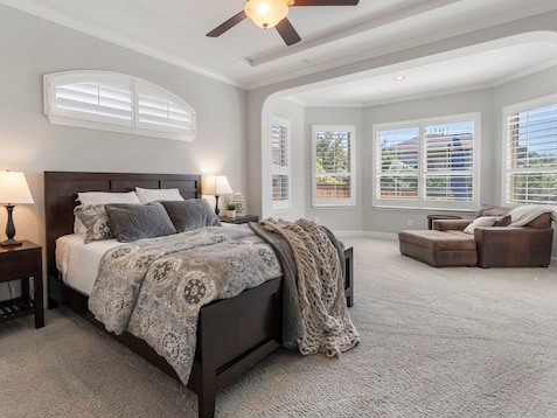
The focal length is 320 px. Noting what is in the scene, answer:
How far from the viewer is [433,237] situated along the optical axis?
490 centimetres

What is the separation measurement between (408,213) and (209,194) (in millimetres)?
4274

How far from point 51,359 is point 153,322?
3.28 feet

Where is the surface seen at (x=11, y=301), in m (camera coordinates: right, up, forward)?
(-2.39, -0.83, 2.62)

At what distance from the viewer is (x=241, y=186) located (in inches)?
208

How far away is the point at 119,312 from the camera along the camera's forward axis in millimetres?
1929

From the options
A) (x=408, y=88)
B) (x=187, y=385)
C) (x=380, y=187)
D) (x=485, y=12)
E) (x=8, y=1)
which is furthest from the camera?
(x=380, y=187)

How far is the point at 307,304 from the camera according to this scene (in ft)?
7.72

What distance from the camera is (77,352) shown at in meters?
2.21

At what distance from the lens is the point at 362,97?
258 inches

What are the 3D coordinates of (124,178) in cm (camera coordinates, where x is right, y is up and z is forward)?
(-176, 35, 342)

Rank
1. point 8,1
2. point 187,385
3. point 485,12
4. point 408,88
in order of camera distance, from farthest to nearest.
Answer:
point 408,88 > point 485,12 > point 8,1 > point 187,385

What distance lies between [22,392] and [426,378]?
243 cm

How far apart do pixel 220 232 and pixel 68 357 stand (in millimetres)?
1408

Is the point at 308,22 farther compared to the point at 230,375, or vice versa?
the point at 308,22

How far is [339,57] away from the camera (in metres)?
4.22

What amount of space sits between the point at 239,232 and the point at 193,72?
2.77 m

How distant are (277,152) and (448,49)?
10.6ft

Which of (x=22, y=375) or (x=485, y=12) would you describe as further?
(x=485, y=12)

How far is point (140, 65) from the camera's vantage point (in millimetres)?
3586

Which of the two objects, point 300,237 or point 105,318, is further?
point 300,237

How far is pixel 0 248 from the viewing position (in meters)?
2.36

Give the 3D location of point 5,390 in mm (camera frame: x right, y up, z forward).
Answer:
(-1623, -1076, 1760)
